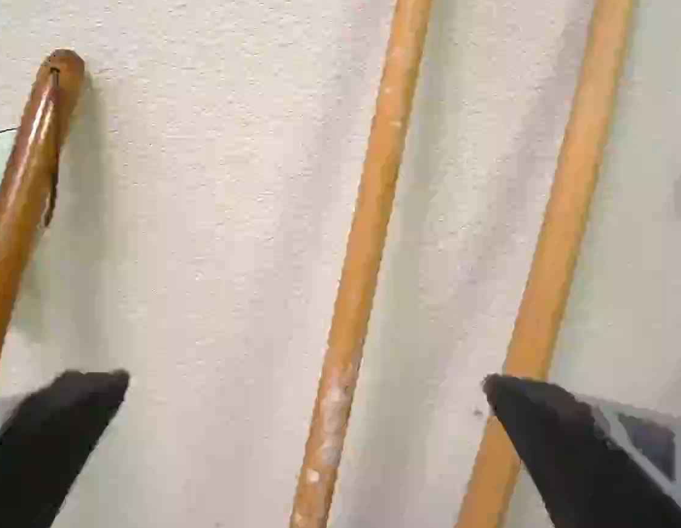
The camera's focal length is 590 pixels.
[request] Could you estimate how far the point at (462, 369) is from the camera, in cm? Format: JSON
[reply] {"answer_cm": 53.1}
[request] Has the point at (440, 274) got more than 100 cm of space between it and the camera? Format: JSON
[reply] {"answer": false}
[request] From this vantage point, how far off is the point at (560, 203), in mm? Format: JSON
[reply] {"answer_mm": 425}
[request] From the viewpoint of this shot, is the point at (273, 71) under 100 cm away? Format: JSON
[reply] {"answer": true}
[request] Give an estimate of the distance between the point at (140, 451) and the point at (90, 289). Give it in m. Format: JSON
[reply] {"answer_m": 0.149}
